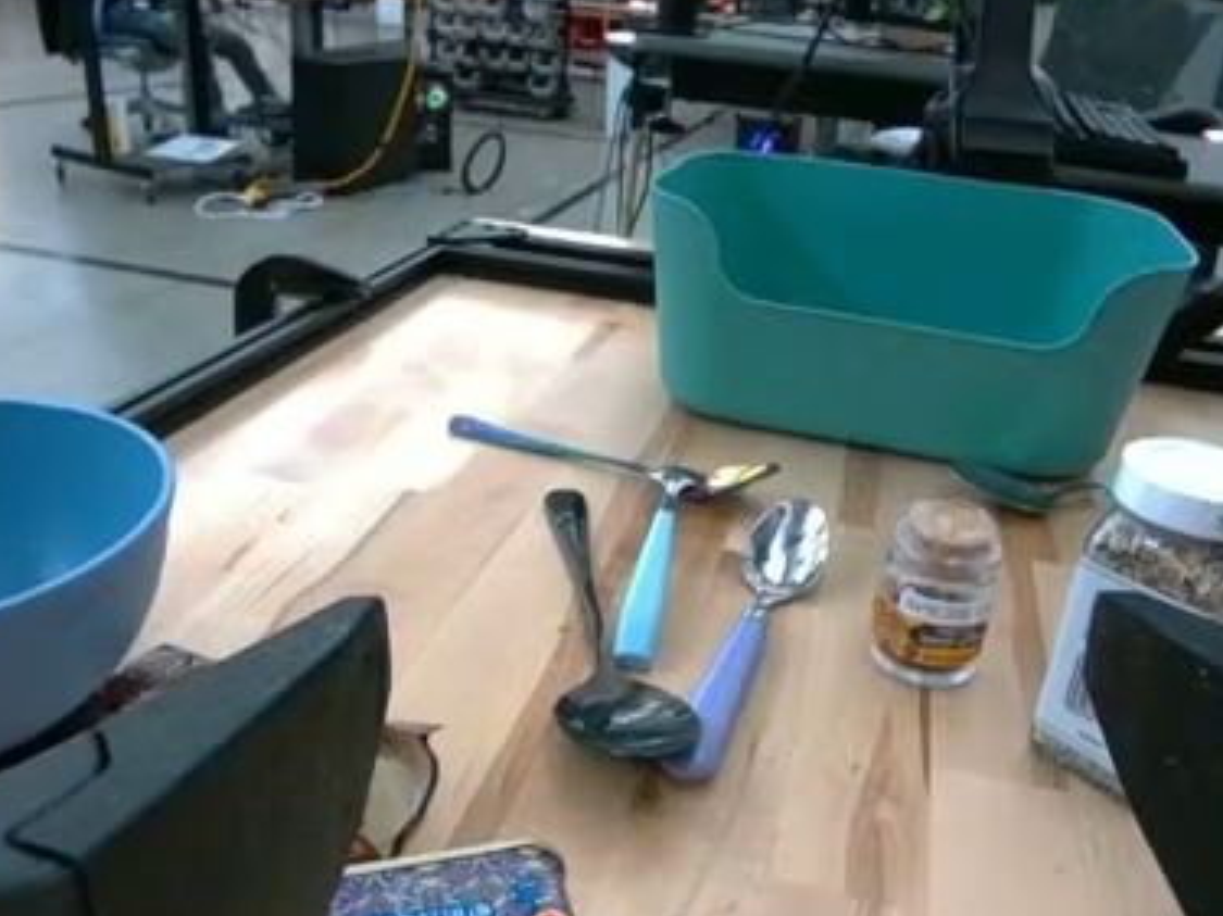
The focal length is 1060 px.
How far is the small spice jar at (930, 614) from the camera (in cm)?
37.0
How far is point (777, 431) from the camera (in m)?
0.564
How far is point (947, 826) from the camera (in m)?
0.311
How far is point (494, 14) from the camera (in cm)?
456.9
